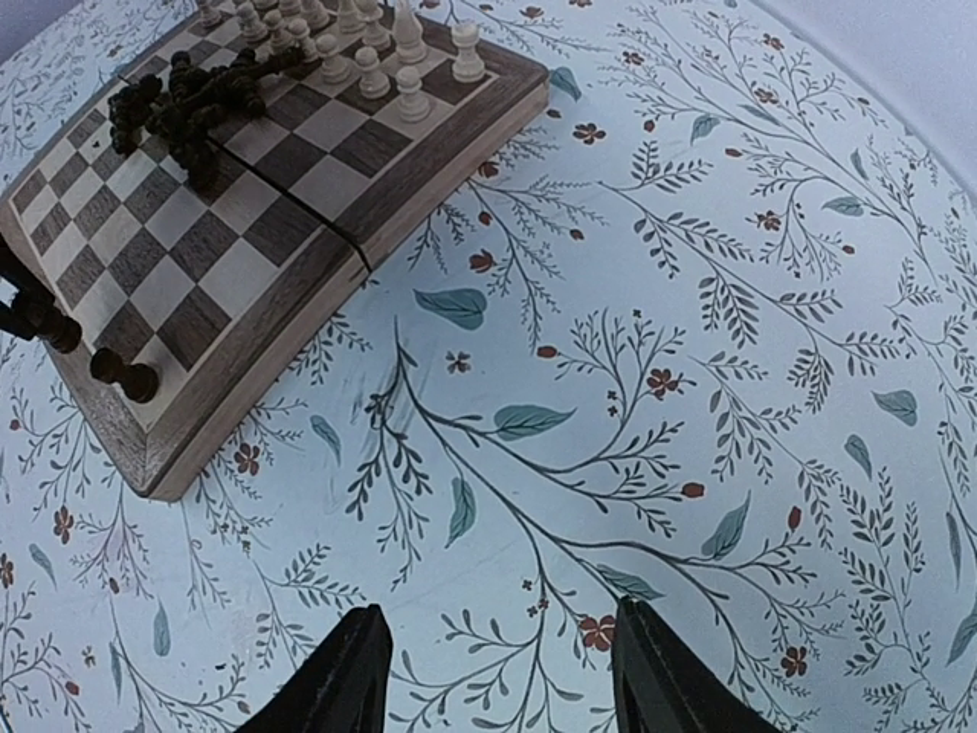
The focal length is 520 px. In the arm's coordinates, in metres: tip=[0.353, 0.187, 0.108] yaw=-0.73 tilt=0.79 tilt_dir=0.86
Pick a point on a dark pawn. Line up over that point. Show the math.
Dark pawn: pixel (138, 381)
Where the gripper would land: (501, 589)
Gap right in the picture ≈ -0.150 m
Gap up in the picture ≈ 0.076 m
Picture right, in the arm's axes = (cos(yaw), sin(yaw)) = (cos(-0.73), sin(-0.73)) = (0.745, -0.667)
Picture up, in the arm's axes = (-sin(yaw), cos(yaw)) = (0.667, 0.745)
Move = gap right · picture right + gap up · picture up = -0.150 · (0.745, -0.667) + 0.076 · (0.667, 0.745) = (-0.061, 0.157) m
Goal = tip + move = (0.353, 0.187) + (-0.061, 0.157) = (0.292, 0.344) m
Distance to move = √((-0.061)² + 0.157²) = 0.168 m
Lined up before moving (within 0.02 m)? 0.168 ≥ 0.02, so no
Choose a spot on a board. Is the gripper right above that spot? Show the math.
Board: pixel (208, 286)
Where the gripper would land: (501, 589)
Gap right in the picture ≈ -0.128 m
Gap up in the picture ≈ 0.124 m
Picture right, in the arm's axes = (cos(yaw), sin(yaw)) = (cos(-0.73), sin(-0.73)) = (0.745, -0.667)
Picture up, in the arm's axes = (-sin(yaw), cos(yaw)) = (0.667, 0.745)
Move = gap right · picture right + gap up · picture up = -0.128 · (0.745, -0.667) + 0.124 · (0.667, 0.745) = (-0.013, 0.178) m
Goal = tip + move = (0.353, 0.187) + (-0.013, 0.178) = (0.340, 0.365) m
Distance to move = √((-0.013)² + 0.178²) = 0.178 m
Lined up (within 0.02 m)? 0.178 ≥ 0.02, so no
